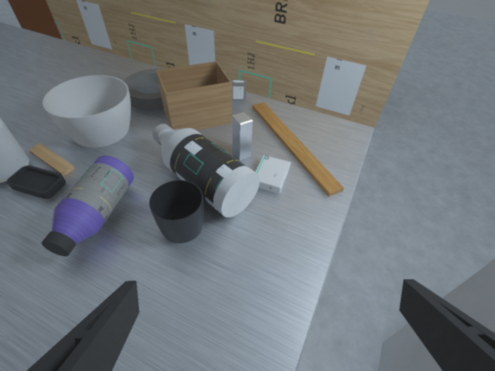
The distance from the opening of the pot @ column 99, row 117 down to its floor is 6.5 centimeters.
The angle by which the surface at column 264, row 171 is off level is 0 deg.
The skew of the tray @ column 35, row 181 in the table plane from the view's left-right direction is 17 deg.
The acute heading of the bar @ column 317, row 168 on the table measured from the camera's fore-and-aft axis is 28 deg.
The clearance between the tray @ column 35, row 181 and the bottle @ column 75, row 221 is 4.9 centimeters.
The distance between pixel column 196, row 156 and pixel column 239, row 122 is 8.5 centimeters.
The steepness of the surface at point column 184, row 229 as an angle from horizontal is 86 deg.
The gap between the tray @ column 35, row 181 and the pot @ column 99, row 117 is 6.2 centimeters.
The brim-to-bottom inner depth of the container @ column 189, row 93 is 7.6 centimeters.
